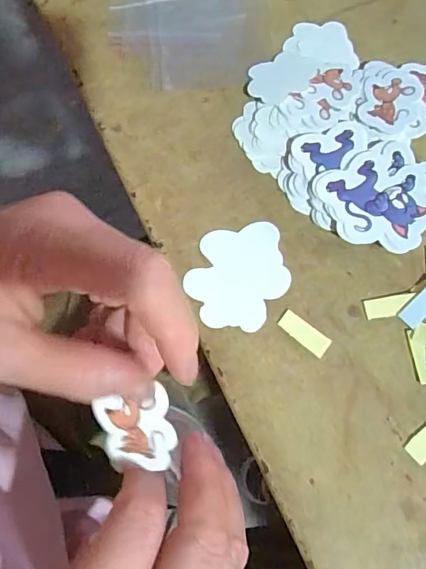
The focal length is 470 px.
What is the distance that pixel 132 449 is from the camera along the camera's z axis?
20.0 centimetres

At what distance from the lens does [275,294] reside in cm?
25.2

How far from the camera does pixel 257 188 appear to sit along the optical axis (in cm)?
26.9

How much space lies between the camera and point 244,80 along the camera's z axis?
0.929ft

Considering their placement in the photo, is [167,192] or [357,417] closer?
[357,417]

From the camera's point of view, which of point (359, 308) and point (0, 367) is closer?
point (0, 367)

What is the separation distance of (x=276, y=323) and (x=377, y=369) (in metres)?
0.057

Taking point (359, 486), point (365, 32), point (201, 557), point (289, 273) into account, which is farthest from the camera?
point (365, 32)

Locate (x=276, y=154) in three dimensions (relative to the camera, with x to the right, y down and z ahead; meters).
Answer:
(0.036, -0.075, 0.267)

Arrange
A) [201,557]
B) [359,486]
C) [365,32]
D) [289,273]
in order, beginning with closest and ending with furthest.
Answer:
[201,557] < [359,486] < [289,273] < [365,32]

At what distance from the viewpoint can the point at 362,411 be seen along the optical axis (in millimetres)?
236

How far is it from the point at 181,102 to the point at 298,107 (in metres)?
0.070

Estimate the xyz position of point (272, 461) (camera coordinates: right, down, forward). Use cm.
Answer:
(3.0, 8.7, 23.0)

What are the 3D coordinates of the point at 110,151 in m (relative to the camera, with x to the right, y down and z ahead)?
(-0.060, -0.079, 0.278)

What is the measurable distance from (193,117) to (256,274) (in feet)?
0.346

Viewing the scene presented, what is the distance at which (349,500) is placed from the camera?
226 millimetres

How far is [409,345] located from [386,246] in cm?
5.4

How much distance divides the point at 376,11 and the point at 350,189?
0.447 feet

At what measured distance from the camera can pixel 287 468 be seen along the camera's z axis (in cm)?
22.9

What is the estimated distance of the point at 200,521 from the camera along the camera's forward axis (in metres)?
0.177

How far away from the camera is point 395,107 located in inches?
10.49

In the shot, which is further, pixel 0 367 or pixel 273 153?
pixel 273 153

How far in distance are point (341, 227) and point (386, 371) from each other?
3.12 inches
